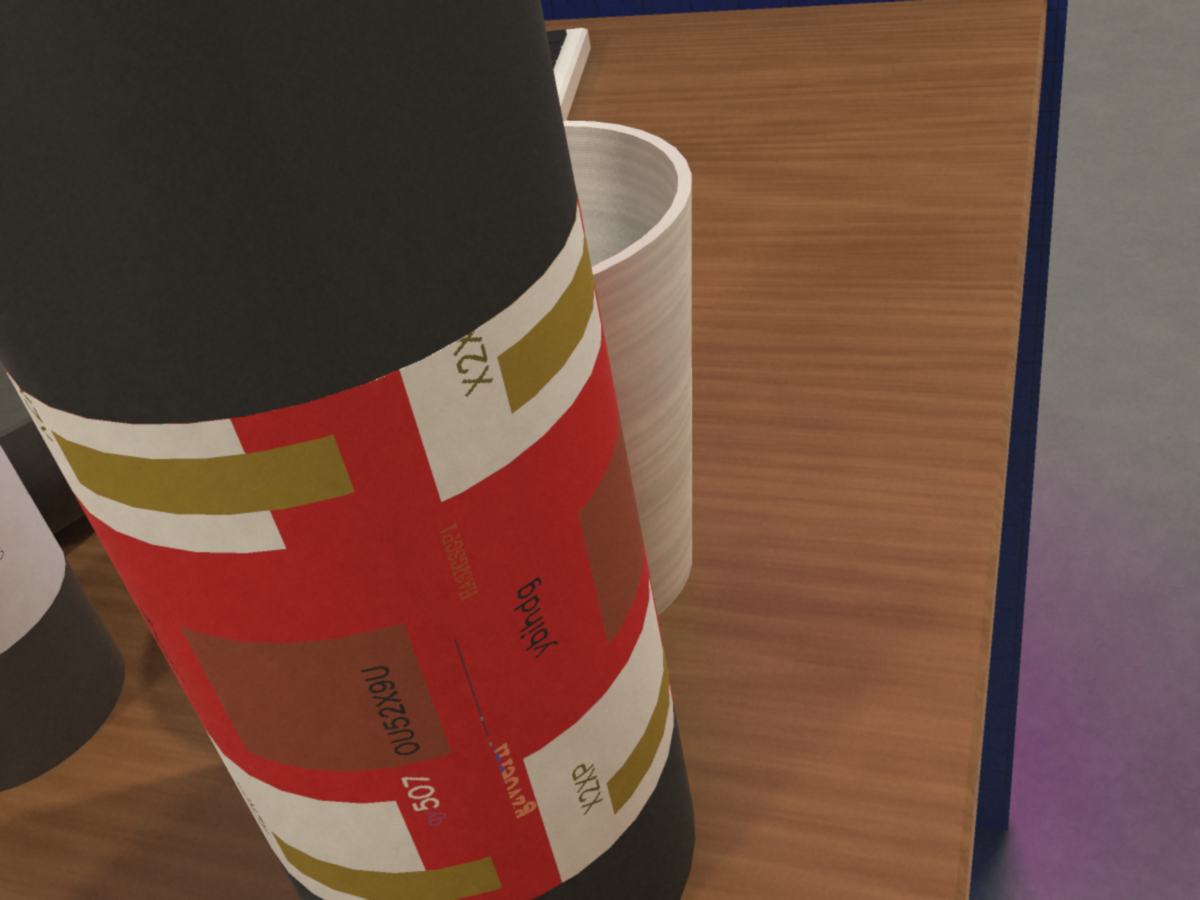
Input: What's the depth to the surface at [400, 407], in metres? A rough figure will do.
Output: 0.16m from the camera.
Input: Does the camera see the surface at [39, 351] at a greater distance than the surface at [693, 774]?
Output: No.
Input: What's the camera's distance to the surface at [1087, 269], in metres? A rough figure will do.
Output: The depth is 1.71m.
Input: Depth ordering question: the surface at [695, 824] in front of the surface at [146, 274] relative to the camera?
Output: No.
